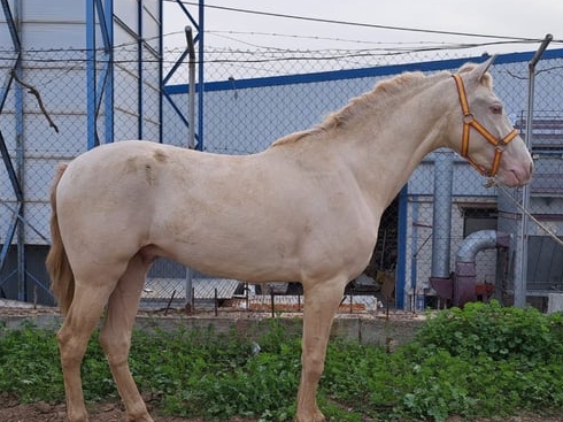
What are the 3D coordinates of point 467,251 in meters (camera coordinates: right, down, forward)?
(3.70, 0.81, 11.65)

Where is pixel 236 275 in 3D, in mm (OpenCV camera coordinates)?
(-259, 368, 3309)

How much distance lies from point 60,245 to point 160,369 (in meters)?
1.39

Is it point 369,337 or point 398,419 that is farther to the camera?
point 369,337

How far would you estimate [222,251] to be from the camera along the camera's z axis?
321cm

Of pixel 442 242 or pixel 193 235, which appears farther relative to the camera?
pixel 442 242

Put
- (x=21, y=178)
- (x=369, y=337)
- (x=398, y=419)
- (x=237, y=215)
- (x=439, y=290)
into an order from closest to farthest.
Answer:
(x=237, y=215), (x=398, y=419), (x=369, y=337), (x=21, y=178), (x=439, y=290)

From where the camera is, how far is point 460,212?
43.9ft

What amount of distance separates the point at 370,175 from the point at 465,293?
8.62 metres

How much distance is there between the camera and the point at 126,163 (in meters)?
3.21

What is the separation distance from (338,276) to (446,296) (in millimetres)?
9033

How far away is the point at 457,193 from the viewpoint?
13272 mm

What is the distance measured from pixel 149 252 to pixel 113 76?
5.67m

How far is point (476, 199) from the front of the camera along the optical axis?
13.2 m

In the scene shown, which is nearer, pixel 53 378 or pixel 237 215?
pixel 237 215

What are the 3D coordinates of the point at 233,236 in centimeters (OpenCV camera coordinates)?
(-26, 14, 318)

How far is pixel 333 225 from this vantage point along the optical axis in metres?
3.24

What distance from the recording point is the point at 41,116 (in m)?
8.74

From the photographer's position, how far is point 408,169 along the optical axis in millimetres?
3580

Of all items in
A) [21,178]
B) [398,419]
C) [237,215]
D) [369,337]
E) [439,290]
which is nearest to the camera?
[237,215]

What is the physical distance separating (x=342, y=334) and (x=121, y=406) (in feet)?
6.83

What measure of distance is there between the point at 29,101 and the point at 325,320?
7030 mm

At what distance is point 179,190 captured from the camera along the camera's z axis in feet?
10.5
